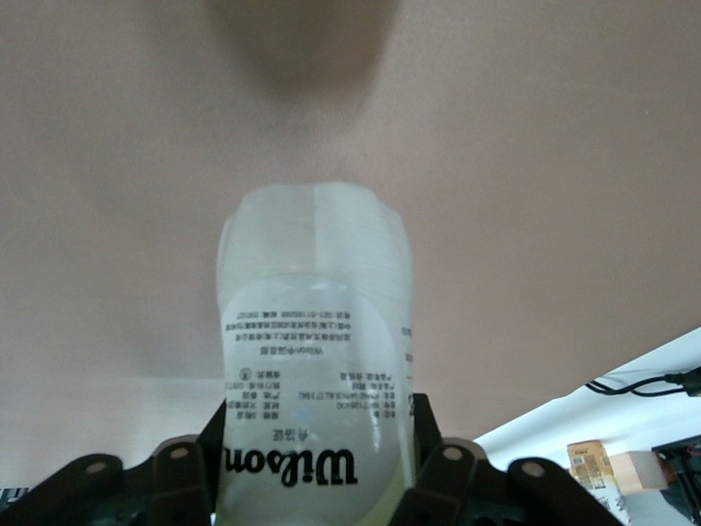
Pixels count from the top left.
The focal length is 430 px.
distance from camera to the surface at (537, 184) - 0.26 m.
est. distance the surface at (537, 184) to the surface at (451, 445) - 0.19 m.
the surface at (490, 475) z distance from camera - 0.11 m.
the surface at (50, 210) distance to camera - 0.25 m.
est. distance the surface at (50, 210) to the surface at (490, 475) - 0.28 m.
